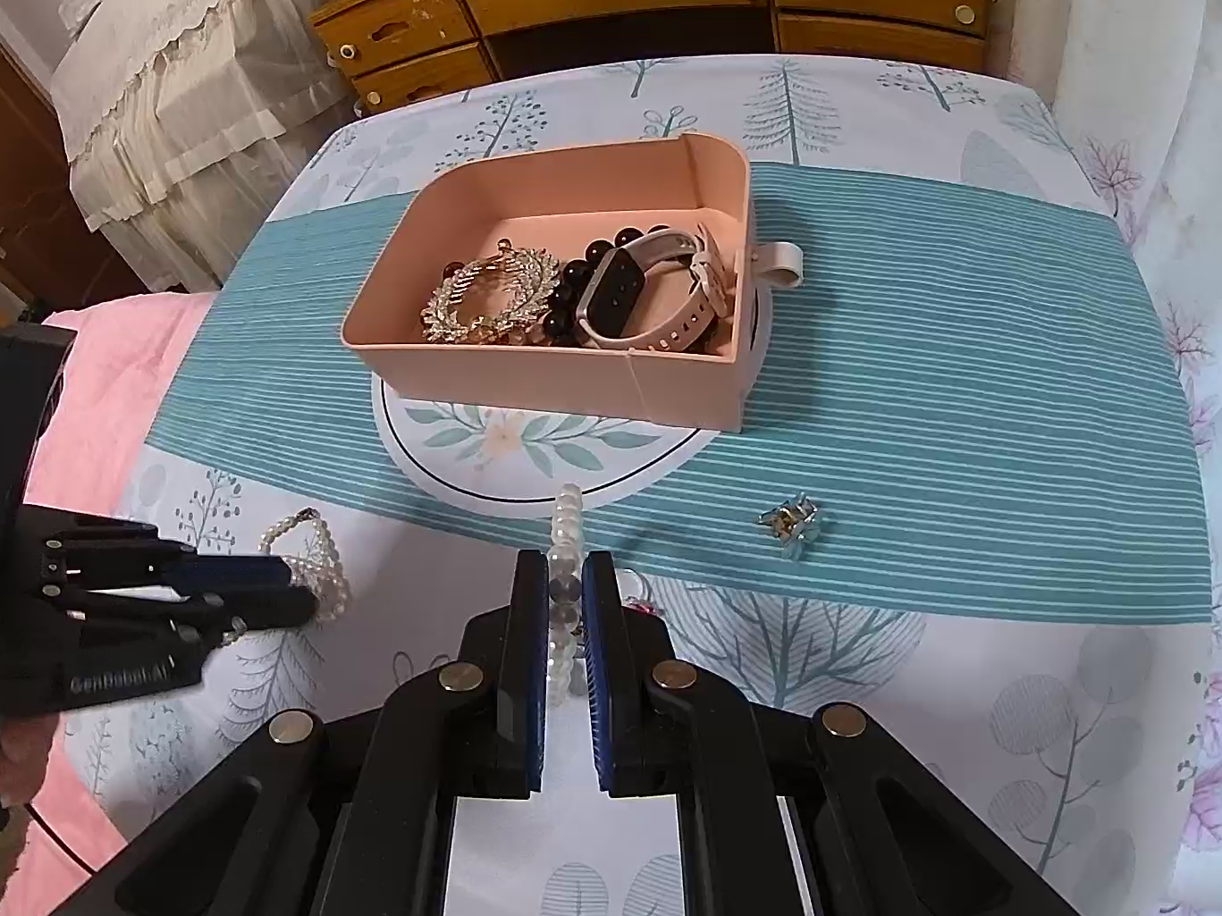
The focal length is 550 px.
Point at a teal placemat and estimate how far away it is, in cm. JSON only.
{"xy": [970, 389], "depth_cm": 17.8}
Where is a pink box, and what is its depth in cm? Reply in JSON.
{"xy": [558, 199], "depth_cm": 28.3}
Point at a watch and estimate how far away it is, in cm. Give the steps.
Pixel: (607, 304)
Edge pixels: (577, 327), (723, 268)
Span in the image = sqrt((723 - 577)^2 + (327 - 268)^2) = 157 px
Actual span: about 6.4 cm
Distance = focal length * actual span / span in the image = 550 * 6.4 / 157 = 22.4 cm
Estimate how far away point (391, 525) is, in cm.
23.6
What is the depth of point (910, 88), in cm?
26.9
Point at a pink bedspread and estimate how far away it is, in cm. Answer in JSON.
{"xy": [130, 344], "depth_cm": 72.4}
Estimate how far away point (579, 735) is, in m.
0.171
